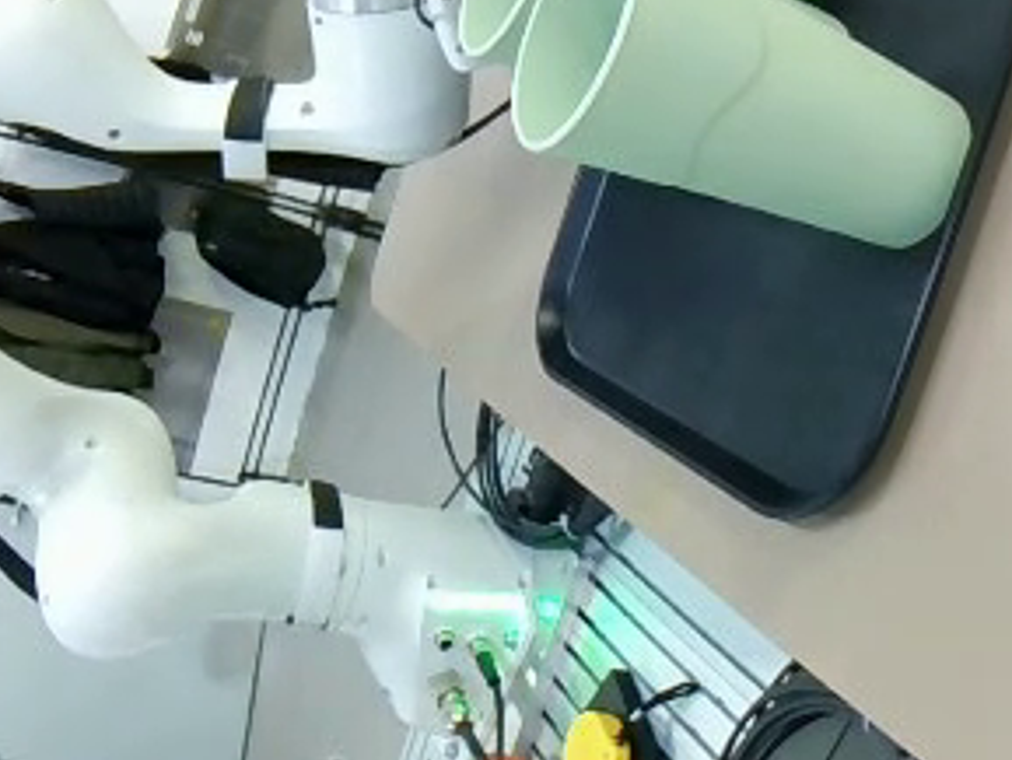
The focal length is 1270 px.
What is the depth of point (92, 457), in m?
0.84
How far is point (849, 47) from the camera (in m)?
0.44
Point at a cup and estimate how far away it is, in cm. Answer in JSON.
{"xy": [674, 68], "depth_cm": 39.0}
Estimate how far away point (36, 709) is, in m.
4.21
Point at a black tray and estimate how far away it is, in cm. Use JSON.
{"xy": [744, 337], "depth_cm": 57.9}
